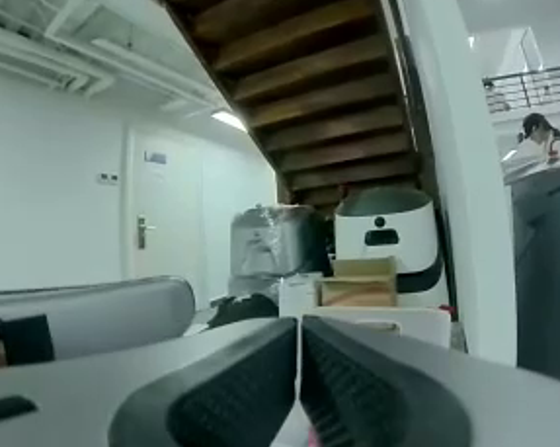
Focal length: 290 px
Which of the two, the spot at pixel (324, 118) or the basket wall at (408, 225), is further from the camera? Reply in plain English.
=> I'd need a view that shows the basket wall, and this one doesn't.
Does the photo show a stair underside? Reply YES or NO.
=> YES
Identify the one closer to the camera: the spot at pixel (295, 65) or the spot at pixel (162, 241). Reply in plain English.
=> Of the spot at pixel (295, 65) and the spot at pixel (162, 241), the one in front from the camera's view is the spot at pixel (295, 65).
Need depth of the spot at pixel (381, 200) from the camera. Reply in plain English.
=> The depth of the spot at pixel (381, 200) is 1.4 m.
